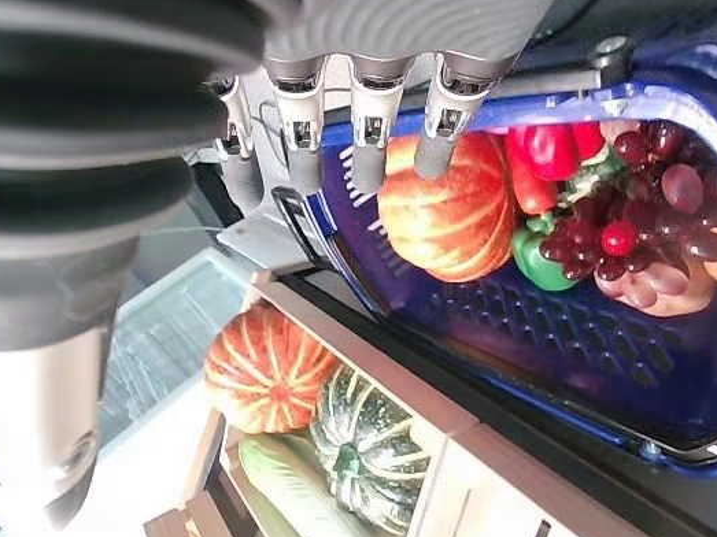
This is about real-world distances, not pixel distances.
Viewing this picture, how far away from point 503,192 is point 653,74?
0.281 metres

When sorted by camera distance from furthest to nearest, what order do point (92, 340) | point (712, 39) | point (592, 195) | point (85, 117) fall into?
1. point (592, 195)
2. point (712, 39)
3. point (92, 340)
4. point (85, 117)

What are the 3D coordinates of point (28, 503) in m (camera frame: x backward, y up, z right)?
(-0.087, -0.050, -0.070)

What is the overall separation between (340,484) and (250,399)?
0.189 m

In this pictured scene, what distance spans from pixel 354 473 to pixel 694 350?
0.384 meters

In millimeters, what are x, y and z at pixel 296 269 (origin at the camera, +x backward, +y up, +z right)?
(-793, -2, -113)

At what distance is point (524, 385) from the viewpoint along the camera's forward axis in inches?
17.50

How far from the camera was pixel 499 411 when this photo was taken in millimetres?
458

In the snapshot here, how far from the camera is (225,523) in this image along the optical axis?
74.8 cm

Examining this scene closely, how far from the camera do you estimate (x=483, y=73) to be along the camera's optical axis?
11.6 centimetres

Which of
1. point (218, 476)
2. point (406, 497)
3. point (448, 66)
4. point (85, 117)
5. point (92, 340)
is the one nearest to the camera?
point (85, 117)

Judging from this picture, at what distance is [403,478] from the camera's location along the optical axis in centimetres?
49.9

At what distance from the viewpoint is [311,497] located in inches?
24.13

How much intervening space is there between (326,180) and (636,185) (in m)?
0.320

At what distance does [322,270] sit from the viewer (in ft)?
2.540

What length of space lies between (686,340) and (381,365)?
30.1 cm

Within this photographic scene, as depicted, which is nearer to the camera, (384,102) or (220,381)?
(384,102)

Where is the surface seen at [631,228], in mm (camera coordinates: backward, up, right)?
(-338, 29, 203)

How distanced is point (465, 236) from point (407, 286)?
0.168m

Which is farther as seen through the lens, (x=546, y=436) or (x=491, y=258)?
(x=491, y=258)

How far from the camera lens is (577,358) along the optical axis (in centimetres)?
44.1

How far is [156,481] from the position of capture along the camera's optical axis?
3.126 ft

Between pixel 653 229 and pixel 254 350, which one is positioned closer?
pixel 653 229
